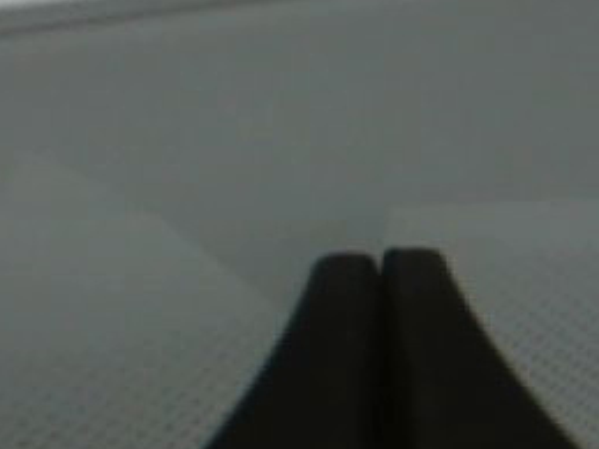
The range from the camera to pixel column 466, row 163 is 12 centimeters.
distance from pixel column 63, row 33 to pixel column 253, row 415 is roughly 4 centimeters
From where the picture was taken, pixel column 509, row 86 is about 11 centimeters away.
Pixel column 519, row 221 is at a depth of 12 centimeters.
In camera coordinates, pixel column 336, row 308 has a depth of 10 centimeters.
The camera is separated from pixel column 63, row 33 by 10 centimeters.
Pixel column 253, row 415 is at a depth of 9 centimeters.
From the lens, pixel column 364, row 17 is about 11 centimeters away.
